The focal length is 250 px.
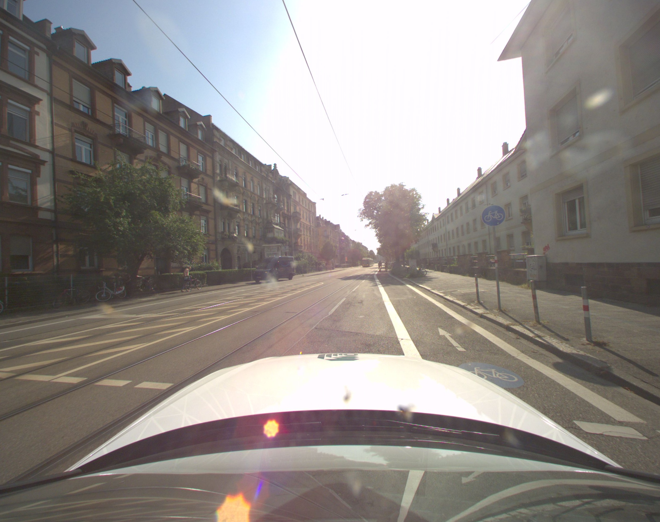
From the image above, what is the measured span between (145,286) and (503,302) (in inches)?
762

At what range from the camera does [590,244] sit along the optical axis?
7.47m

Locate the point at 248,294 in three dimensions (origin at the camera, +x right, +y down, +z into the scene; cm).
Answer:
(-491, 194, 1401)

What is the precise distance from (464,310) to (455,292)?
2.99 metres

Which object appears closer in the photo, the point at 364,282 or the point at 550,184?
the point at 550,184

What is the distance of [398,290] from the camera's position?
1232 centimetres

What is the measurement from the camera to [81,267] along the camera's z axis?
16.7 metres

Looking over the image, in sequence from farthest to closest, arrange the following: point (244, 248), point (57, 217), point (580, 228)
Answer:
point (244, 248)
point (57, 217)
point (580, 228)

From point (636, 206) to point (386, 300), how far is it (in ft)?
23.3

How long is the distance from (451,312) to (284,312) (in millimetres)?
5092

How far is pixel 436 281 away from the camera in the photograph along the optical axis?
52.2 ft

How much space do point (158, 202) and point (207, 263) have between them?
34.6 feet

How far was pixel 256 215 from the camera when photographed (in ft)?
130

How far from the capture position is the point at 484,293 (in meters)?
9.52

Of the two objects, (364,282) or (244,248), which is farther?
(244,248)

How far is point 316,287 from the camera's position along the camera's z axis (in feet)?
52.4

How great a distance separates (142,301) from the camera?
1292cm

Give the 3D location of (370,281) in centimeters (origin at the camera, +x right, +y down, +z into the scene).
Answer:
(281, 167, 1916)

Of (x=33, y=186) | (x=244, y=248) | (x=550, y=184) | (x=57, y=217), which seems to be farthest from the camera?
(x=244, y=248)

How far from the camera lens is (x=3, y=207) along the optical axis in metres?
13.2

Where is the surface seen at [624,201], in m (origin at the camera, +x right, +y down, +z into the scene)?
(7.43, -1.46, 6.32)

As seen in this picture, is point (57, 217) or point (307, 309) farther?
point (57, 217)

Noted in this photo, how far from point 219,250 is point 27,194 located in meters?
16.4
